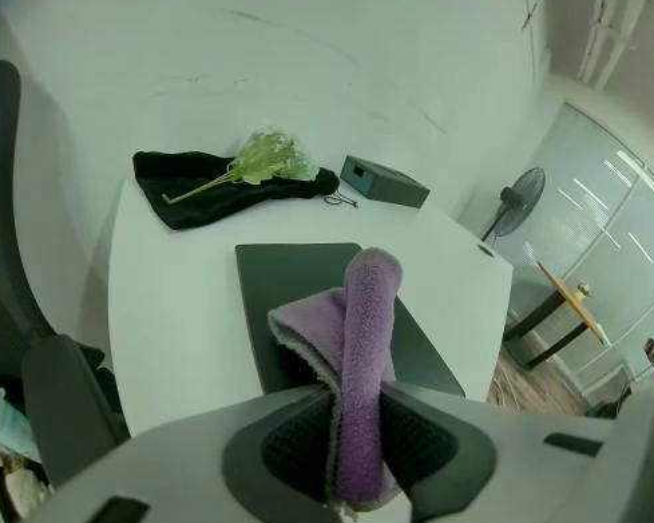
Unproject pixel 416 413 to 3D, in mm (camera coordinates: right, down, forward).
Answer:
(34, 59, 59)

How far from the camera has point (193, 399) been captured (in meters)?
0.10

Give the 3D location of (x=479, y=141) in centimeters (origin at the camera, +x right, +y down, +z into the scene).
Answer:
(101.4, -87.1, 107.2)

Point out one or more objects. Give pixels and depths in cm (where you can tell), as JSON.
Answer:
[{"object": "notebook", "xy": [292, 297]}, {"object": "cloth", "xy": [363, 345], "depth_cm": 9.6}]

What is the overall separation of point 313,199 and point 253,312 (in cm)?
28.5

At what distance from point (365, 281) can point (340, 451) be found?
9.1 centimetres

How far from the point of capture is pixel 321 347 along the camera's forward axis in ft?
0.33

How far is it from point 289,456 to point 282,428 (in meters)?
0.01

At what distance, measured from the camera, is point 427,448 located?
4.9cm

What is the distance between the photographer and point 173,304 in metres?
0.14

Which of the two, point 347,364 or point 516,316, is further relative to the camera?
point 516,316

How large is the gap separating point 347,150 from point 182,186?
480mm

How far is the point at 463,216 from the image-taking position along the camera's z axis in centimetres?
192.8

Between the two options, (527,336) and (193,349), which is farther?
(527,336)

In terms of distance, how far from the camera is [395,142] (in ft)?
2.24

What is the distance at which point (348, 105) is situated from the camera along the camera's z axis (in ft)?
1.60

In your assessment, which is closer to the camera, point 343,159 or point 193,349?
point 193,349

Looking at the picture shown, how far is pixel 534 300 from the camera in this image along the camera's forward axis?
173.9 cm
